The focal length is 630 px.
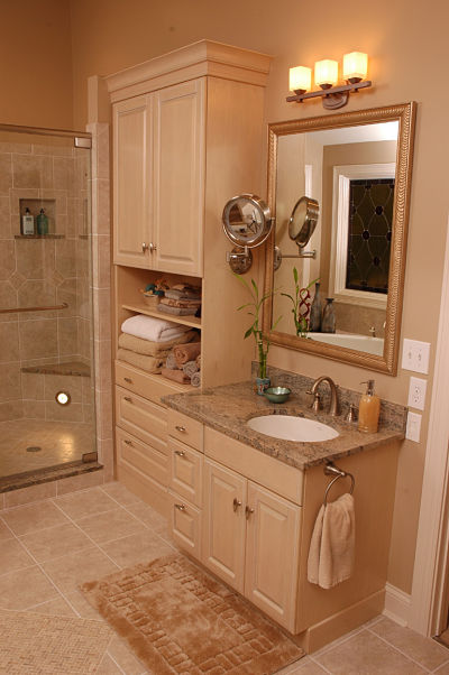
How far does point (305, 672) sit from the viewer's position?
7.71 feet

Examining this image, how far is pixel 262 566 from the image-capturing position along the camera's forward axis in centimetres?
251

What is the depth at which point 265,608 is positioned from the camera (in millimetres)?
2508

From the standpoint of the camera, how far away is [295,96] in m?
2.76

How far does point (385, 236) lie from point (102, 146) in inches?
73.8

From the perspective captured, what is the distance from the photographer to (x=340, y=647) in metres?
2.49

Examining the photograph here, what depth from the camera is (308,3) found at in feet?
8.95

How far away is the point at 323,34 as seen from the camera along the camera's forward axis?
8.76 feet

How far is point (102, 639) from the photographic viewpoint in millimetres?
2488

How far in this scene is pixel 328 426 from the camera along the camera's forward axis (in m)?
2.63

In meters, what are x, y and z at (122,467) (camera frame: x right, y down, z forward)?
(-0.63, 0.80, 3.88)

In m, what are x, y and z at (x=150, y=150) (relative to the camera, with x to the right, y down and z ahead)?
(-0.38, -0.97, 3.25)

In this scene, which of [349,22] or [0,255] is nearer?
[349,22]

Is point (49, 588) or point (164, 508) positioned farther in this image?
point (164, 508)

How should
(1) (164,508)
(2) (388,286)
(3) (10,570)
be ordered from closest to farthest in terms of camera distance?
1. (2) (388,286)
2. (3) (10,570)
3. (1) (164,508)

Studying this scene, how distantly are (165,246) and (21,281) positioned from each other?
99 centimetres

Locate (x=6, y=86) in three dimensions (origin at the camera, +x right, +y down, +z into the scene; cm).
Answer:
(-153, -176, 440)

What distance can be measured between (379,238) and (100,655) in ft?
6.46

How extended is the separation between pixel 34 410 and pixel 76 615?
4.85 feet

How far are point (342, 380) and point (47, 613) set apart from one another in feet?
5.27

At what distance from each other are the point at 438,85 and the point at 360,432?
1.34m

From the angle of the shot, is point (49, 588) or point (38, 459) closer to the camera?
point (49, 588)

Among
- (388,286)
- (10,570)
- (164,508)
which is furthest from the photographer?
(164,508)
